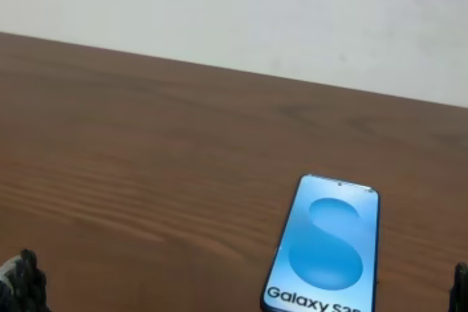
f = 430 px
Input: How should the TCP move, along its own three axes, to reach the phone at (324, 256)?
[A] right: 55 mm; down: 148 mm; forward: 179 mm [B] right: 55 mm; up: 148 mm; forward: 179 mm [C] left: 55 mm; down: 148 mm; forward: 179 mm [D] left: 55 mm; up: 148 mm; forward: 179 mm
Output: A
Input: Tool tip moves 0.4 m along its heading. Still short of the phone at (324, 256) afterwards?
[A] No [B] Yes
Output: A
